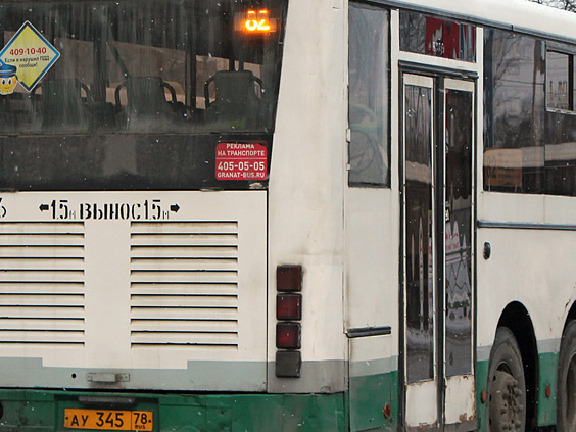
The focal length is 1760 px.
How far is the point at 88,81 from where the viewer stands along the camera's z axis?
960cm

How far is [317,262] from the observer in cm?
908

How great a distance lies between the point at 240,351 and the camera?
30.1 ft

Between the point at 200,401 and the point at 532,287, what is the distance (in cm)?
304

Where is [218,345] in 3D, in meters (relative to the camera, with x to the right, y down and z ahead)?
(-0.36, 0.68, 9.21)

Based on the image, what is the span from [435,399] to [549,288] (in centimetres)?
184

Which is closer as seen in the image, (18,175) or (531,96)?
(18,175)

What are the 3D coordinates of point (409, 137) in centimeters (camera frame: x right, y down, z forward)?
(69, -45, 995)

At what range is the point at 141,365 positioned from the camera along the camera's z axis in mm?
9358

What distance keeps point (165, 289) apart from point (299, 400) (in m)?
0.94

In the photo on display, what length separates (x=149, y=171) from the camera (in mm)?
9391

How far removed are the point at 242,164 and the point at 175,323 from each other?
0.91m

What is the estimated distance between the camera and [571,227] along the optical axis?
12.0 meters

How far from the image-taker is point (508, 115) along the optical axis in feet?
36.5

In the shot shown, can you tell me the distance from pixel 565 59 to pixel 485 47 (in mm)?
1261

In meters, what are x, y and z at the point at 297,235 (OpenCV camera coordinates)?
(0.05, 0.10, 9.09)

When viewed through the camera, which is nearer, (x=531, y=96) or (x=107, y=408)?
(x=107, y=408)

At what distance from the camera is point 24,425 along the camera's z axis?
9554 mm

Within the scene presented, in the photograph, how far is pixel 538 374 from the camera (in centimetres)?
1148

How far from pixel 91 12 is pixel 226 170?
1.20 metres

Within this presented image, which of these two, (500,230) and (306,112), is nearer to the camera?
(306,112)
